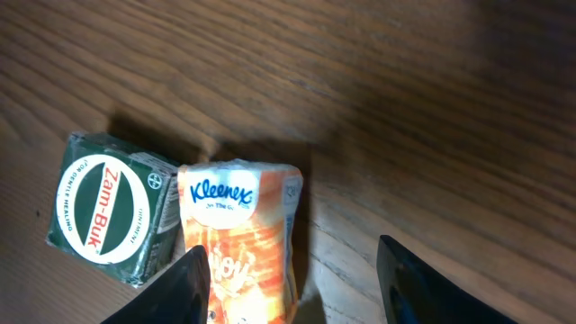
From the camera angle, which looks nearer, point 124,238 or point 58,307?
point 124,238

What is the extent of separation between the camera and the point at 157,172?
14.1 cm

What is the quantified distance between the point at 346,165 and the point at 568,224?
9.4 centimetres

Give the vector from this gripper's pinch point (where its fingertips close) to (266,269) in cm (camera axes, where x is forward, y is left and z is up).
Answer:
(2.6, 0.7, -1.0)

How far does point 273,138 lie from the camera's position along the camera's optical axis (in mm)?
149

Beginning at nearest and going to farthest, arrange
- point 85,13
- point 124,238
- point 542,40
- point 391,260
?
point 391,260 → point 542,40 → point 124,238 → point 85,13

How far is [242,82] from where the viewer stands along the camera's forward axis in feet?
0.498

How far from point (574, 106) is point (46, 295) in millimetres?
308

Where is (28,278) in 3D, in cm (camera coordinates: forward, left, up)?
(19.5, 17.3, -7.9)

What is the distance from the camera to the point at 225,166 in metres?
0.128

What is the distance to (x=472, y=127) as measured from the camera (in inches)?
5.03

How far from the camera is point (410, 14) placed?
0.131 meters

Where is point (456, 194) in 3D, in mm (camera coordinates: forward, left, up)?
(131, -77, -15)

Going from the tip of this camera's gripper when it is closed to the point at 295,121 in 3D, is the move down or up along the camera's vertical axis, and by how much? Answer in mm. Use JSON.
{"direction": "up", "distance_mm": 55}

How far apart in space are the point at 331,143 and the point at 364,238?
0.049 m

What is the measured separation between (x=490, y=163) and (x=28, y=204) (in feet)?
0.884

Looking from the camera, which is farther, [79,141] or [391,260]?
[79,141]

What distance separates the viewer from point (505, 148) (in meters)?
0.125

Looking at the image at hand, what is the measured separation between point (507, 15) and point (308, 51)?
0.086m

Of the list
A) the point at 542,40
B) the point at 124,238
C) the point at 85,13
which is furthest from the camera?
the point at 85,13

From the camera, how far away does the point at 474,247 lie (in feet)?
0.427

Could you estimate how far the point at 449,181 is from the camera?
13.1 cm

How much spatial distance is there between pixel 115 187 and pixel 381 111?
13.5 cm

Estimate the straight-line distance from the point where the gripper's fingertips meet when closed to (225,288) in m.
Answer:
0.043

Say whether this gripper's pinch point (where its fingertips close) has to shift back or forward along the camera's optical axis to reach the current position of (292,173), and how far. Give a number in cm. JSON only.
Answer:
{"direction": "forward", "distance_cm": 3.5}

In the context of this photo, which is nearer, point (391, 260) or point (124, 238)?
point (391, 260)

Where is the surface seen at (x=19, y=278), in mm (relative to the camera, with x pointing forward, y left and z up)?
(197, 181, -80)
